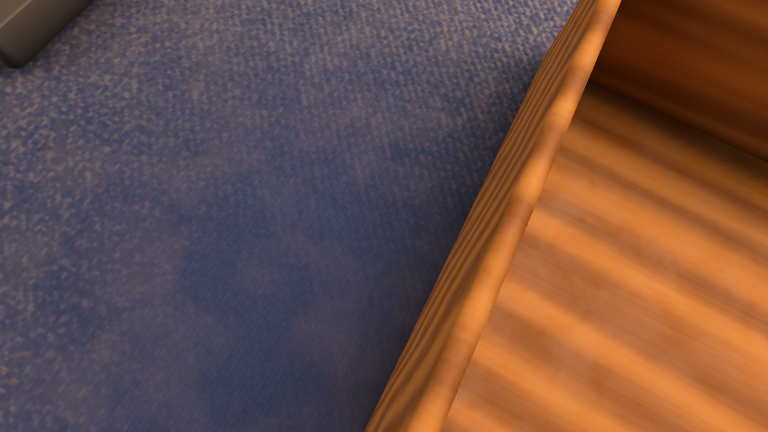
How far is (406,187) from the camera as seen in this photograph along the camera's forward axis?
370 mm

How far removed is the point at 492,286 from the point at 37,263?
32.9 cm

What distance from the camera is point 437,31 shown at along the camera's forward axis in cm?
43.2

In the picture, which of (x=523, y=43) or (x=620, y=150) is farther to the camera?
(x=523, y=43)

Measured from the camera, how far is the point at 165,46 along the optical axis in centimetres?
39.7

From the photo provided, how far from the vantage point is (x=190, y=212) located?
34.6 centimetres

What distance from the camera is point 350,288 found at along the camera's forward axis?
0.336 metres

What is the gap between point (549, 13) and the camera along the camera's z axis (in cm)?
45.4

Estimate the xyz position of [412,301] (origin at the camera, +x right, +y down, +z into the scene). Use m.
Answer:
(0.022, 0.065, 0.337)

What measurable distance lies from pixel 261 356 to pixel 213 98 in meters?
0.222

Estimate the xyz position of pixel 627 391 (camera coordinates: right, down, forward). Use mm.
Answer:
(179, 129, 324)

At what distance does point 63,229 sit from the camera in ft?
1.090

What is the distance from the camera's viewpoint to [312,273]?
33.8cm

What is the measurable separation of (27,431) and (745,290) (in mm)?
537

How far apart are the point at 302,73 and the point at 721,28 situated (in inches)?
13.12

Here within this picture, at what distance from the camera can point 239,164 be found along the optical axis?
1.193 ft

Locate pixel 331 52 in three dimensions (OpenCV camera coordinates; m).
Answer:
(-0.049, -0.153, 0.412)

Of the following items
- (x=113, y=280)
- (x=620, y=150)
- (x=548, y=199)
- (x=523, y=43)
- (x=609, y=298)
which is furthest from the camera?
(x=523, y=43)

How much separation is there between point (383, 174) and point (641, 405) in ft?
0.855

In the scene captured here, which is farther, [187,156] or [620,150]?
[620,150]

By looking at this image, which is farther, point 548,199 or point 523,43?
point 523,43

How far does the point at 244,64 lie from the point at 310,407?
29.5 cm

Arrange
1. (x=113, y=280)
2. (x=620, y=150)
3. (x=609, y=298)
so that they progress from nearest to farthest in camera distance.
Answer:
(x=113, y=280)
(x=609, y=298)
(x=620, y=150)
